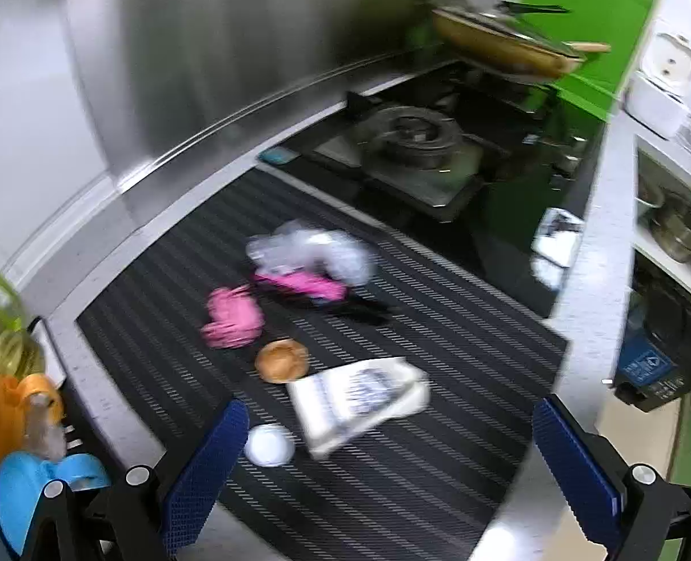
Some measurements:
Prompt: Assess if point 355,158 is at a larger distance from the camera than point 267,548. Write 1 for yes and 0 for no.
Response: 1

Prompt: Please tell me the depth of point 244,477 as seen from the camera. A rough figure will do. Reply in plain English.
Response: The range from the camera to point 244,477 is 0.23 m.

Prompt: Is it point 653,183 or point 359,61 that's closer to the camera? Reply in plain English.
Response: Between point 653,183 and point 359,61, the lens is nearest to point 359,61.

